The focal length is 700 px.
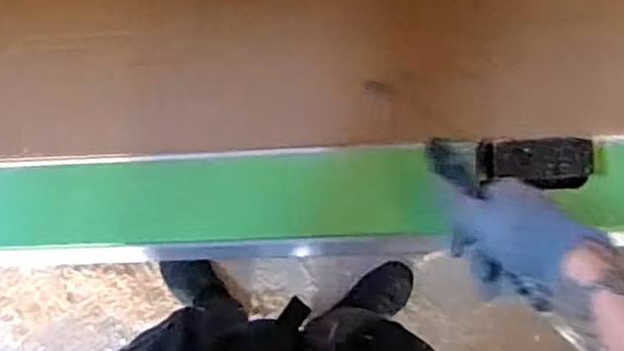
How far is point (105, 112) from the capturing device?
2.423ft

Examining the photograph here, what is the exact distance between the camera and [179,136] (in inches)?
29.49

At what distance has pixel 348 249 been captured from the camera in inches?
61.95

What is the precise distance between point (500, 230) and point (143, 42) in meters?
0.408

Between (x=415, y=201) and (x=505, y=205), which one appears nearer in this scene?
(x=505, y=205)

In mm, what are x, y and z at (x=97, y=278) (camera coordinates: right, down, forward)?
(-494, 236, 1546)

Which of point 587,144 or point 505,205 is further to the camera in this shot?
point 587,144

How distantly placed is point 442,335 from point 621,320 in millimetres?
1126

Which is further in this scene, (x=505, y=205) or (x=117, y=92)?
(x=117, y=92)

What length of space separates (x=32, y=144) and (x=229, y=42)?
24.1 cm

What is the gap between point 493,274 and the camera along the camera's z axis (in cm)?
62.7

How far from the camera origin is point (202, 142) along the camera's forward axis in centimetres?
75.9

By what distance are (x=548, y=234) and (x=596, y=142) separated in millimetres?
223

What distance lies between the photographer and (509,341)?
152.6 centimetres

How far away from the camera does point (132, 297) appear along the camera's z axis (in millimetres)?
1557

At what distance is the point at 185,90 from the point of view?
744 mm

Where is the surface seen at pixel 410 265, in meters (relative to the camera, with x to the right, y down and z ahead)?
(0.211, 0.199, 1.561)

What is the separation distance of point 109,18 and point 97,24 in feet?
0.048

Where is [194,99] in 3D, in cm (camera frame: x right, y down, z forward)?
(-12.9, -8.2, 74.8)

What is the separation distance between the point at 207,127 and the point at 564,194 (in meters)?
0.377

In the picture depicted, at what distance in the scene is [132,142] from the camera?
2.438ft
